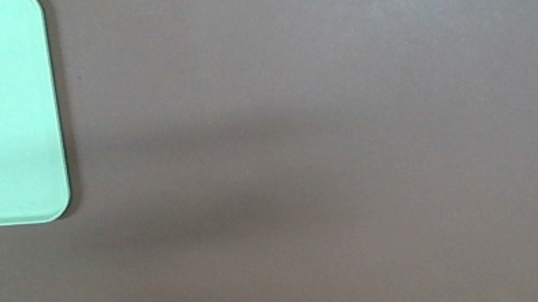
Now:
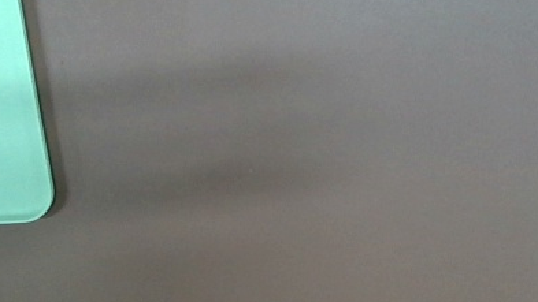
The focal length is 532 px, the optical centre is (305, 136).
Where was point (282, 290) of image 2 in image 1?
[278, 287]
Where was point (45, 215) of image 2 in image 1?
[61, 216]
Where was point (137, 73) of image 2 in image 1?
[146, 86]
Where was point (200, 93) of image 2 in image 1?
[202, 104]
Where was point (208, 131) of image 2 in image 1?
[210, 138]
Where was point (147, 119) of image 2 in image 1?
[154, 128]
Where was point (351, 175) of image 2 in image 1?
[339, 177]
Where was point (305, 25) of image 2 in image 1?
[296, 41]
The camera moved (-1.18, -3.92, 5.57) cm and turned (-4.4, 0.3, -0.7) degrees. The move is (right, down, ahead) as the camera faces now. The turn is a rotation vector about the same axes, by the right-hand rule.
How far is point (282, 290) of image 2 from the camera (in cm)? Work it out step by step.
Same point in image 1: (278, 287)
Lens distortion: small
With the camera's turn undone = (278, 287) rotated by (4.4, -0.3, 0.7) degrees = (274, 243)
Disparity in y = 243 − 290 = -47 px
Pixels from centre = 243 − 136 = 107 px
Depth = (focal length × move down − pixels from centre × move ahead) / disparity = (532 × (-3.92) − 107 × 5.57) / (-47) = (-2085.44 − 595.99) / (-47) = -2681.43 / (-47) = 57.1 cm
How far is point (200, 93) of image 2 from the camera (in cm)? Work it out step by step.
Same point in image 1: (202, 104)
Lens distortion: small
With the camera's turn undone = (202, 104) rotated by (4.4, -0.3, 0.7) degrees = (199, 61)
Disparity in y = 61 − 93 = -32 px
Pixels from centre = 61 − 136 = -75 px
Depth = (focal length × move down − pixels from centre × move ahead) / disparity = (532 × (-3.92) − (-75) × 5.57) / (-32) = (-2085.44 − (-417.75)) / (-32) = -1667.69 / (-32) = 52.1 cm
